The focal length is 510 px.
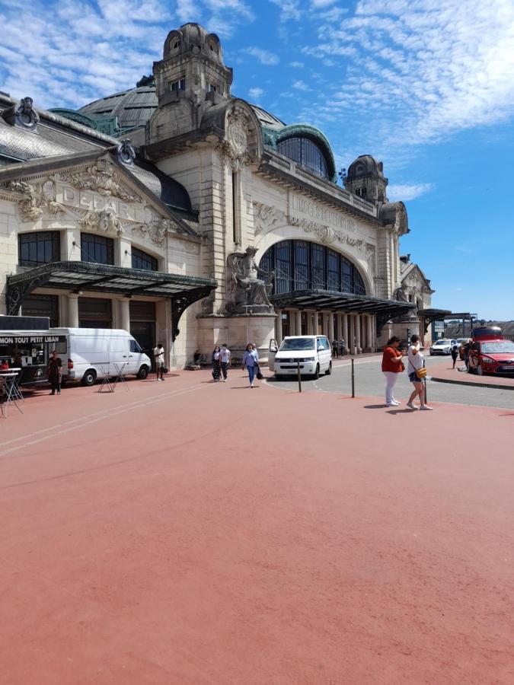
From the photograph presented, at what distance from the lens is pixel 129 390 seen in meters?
18.5

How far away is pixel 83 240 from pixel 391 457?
2070cm

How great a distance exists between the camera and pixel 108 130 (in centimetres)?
4612

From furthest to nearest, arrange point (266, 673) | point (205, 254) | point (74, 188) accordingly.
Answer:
1. point (205, 254)
2. point (74, 188)
3. point (266, 673)

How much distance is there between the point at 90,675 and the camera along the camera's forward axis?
9.29 ft

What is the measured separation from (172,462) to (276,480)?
1.79 metres

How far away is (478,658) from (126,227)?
2544 cm

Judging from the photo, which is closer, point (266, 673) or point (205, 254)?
point (266, 673)

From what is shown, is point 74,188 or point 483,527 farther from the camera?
point 74,188

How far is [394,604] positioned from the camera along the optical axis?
350 centimetres

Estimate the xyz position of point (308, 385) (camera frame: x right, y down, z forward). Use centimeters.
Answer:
(187, 158, 1875)

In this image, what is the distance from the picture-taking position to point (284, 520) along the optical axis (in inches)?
200

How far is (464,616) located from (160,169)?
33.4 meters

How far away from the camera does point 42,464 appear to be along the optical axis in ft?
24.7

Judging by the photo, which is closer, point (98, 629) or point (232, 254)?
point (98, 629)

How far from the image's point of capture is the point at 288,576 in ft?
12.9

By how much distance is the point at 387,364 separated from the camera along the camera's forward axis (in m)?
12.3

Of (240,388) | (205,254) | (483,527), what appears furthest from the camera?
(205,254)

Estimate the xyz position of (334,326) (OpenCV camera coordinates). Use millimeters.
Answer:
(7007, -1477, 46031)

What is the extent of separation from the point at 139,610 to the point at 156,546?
1.06 metres

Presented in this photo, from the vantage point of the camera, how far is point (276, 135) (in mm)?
47312

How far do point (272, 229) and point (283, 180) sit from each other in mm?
3692

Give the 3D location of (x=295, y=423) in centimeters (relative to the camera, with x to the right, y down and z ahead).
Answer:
(78, 166, 1044)
